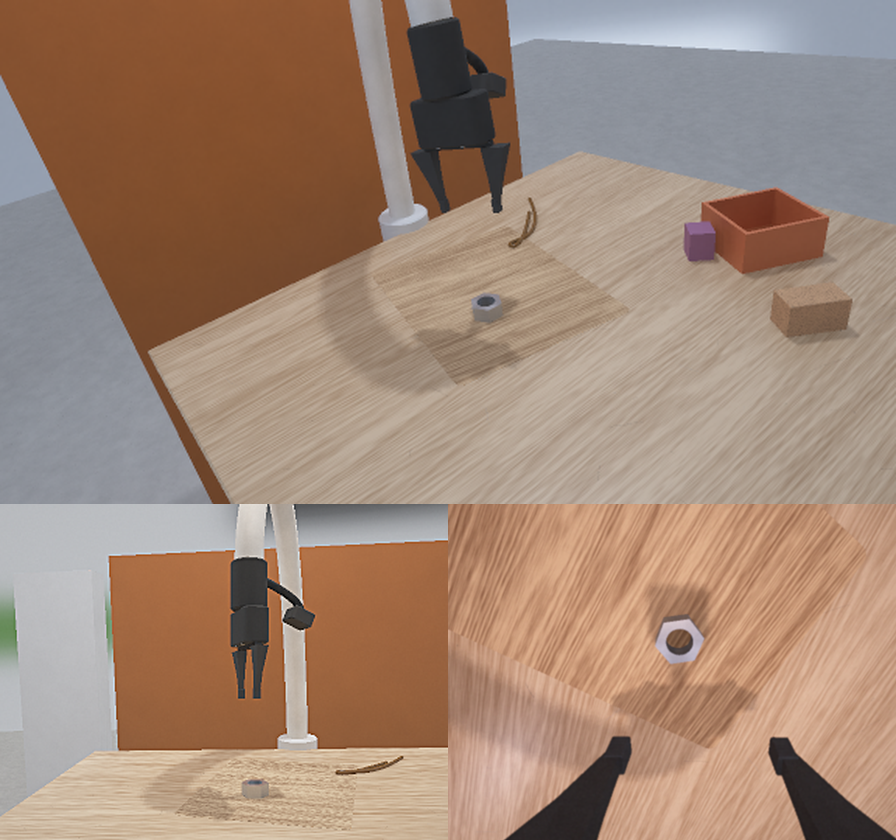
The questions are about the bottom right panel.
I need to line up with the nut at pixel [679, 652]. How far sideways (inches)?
left by 0.7 inches
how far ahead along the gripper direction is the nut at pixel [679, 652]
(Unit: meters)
approx. 0.145 meters
